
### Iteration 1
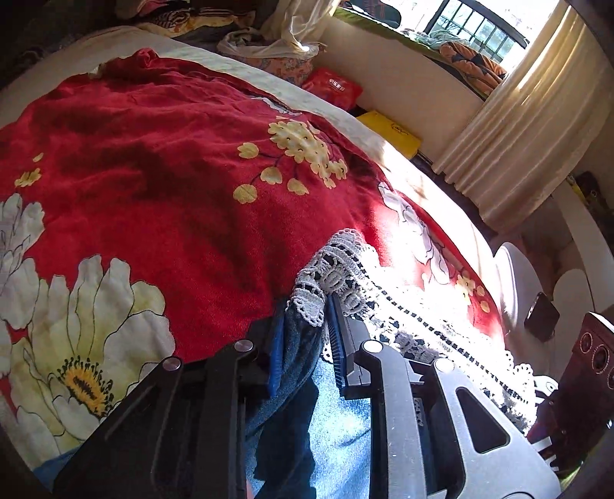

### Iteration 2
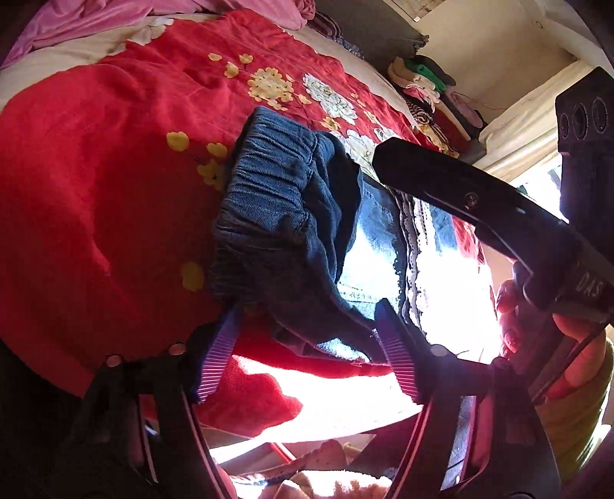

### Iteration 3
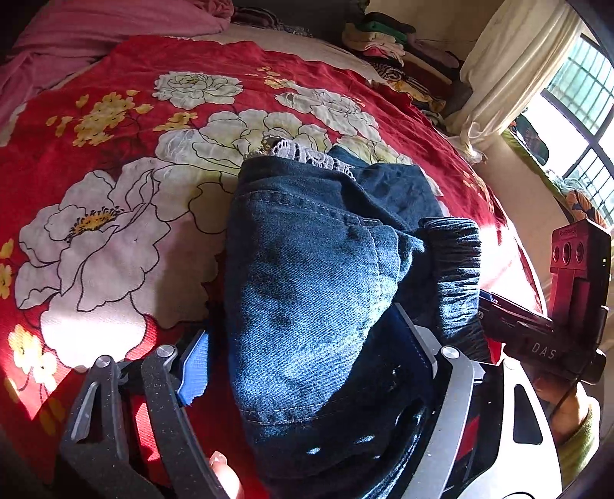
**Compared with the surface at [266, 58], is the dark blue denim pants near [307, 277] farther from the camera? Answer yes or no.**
no

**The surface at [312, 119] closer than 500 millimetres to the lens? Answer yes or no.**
yes

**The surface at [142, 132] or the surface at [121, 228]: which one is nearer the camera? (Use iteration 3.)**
the surface at [121, 228]

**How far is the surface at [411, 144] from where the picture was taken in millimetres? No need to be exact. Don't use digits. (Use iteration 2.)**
seventy-two millimetres

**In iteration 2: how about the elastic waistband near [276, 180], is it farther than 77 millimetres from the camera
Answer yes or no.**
yes

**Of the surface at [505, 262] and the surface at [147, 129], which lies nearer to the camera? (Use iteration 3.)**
the surface at [147, 129]

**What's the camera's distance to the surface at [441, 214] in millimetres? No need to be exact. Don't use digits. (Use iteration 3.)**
one hundred eighty-seven millimetres

